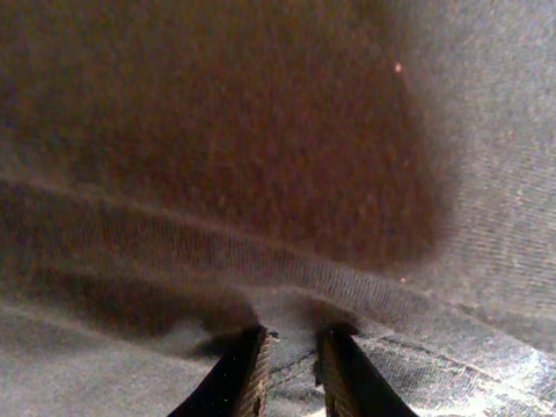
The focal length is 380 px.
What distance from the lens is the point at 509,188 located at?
7.3 centimetres

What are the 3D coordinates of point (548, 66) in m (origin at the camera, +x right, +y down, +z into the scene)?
(0.046, -0.024, 0.061)

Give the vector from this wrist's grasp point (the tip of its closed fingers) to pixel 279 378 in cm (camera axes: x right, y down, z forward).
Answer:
(-0.4, 1.2, 0.6)

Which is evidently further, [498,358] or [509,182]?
[498,358]

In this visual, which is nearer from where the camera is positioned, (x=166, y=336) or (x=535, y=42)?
(x=535, y=42)

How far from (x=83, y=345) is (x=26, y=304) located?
0.054 ft

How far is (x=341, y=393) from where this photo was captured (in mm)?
68

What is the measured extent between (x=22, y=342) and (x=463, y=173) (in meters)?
0.10

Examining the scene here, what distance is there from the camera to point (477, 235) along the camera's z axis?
75 millimetres

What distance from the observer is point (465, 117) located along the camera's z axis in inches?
2.54

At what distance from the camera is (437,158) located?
0.07 meters

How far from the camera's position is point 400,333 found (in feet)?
0.30

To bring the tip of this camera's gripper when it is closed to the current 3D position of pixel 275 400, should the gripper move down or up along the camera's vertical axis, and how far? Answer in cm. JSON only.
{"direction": "down", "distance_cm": 2.0}

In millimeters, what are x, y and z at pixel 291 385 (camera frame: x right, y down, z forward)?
(4, 48, 102)

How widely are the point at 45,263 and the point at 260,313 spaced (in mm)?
46

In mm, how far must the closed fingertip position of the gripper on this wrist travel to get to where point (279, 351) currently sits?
5

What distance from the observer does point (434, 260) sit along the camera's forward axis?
0.08 m

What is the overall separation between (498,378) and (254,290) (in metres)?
0.07

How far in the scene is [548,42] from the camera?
59 mm

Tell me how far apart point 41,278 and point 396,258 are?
0.07m

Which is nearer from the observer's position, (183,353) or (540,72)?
(540,72)

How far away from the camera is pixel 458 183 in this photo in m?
0.07

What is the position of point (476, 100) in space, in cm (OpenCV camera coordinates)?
(3.4, -1.9, 6.3)

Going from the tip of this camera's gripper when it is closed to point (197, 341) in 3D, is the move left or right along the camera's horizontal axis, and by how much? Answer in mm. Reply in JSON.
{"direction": "left", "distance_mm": 24}

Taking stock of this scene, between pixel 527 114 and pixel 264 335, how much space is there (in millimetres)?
70
